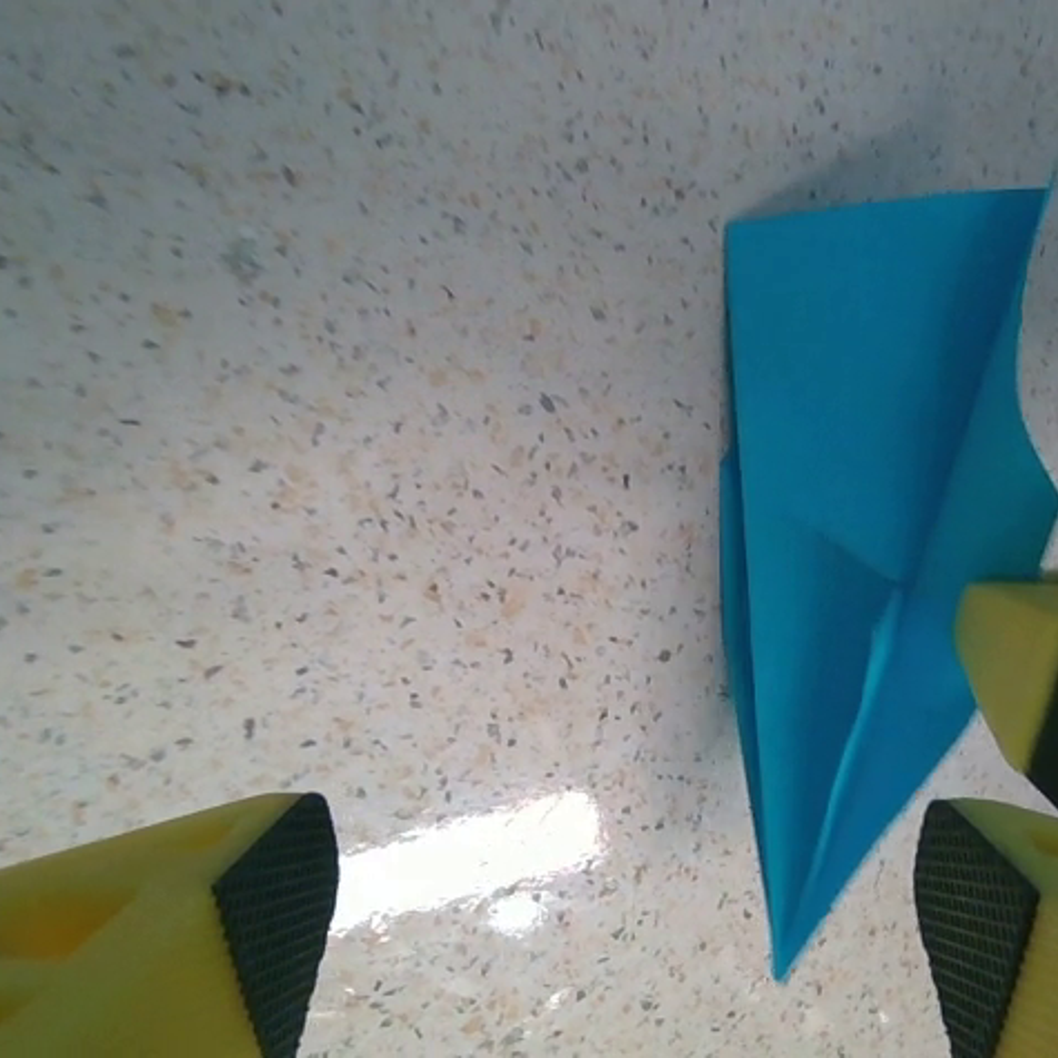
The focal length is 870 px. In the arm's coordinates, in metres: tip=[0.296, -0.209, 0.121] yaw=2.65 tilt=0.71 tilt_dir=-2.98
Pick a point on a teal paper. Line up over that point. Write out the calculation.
Teal paper: pixel (838, 557)
Where the gripper would land: (336, 655)
Gap right in the picture ≈ 0.124 m
Gap up in the picture ≈ 0.016 m
Picture right, in the arm's axes = (cos(yaw), sin(yaw)) = (cos(2.65), sin(2.65)) = (-0.882, 0.472)
Picture up, in the arm's axes = (-sin(yaw), cos(yaw)) = (-0.472, -0.882)
Move = gap right × picture right + gap up × picture up = 0.124 × (-0.882, 0.472) + 0.016 × (-0.472, -0.882) = (-0.117, 0.044) m
Target = tip + move = (0.296, -0.209) + (-0.117, 0.044) = (0.179, -0.165) m
Distance to move = √((-0.117)² + 0.044²) = 0.125 m
Lined up to begin with (within 0.02 m)? 0.125 ≥ 0.02, so no
